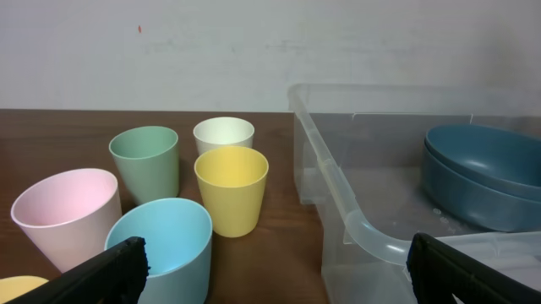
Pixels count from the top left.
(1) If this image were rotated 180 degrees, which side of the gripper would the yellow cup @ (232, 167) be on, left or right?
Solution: right
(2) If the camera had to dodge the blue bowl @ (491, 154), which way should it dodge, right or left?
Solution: left
